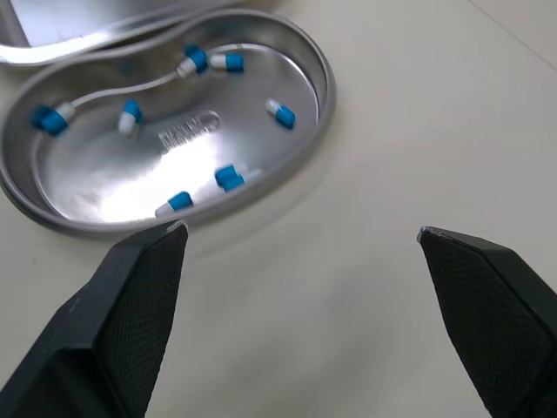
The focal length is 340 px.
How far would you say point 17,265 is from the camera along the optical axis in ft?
0.567

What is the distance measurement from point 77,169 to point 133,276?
5.72 inches

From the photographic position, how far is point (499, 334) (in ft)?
0.219

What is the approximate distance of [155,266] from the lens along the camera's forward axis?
75mm

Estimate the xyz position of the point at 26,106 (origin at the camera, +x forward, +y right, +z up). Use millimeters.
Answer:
(174, -131, 54)

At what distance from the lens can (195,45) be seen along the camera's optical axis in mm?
207

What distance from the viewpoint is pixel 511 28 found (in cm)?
26.5

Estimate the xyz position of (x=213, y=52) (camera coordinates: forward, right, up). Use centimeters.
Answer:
(21.6, -4.2, 10.2)

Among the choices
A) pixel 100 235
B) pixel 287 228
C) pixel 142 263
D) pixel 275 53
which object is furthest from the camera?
pixel 275 53

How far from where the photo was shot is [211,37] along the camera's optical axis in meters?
0.209

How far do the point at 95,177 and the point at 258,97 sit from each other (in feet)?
0.340

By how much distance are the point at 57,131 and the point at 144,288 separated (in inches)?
6.34

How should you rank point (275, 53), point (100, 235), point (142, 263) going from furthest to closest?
point (275, 53) > point (100, 235) > point (142, 263)

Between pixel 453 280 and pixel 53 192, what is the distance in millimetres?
184

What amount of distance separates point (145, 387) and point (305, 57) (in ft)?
0.642

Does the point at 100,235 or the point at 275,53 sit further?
the point at 275,53

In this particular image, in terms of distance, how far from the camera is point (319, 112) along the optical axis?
20.2 centimetres

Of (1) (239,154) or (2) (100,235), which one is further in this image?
(1) (239,154)

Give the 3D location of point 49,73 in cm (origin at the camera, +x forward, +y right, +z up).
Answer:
(17.7, -12.1, 7.3)

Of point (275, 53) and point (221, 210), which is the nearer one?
point (221, 210)

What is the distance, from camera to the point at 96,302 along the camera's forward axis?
0.192 ft

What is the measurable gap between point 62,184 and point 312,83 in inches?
6.02

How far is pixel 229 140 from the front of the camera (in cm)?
19.4
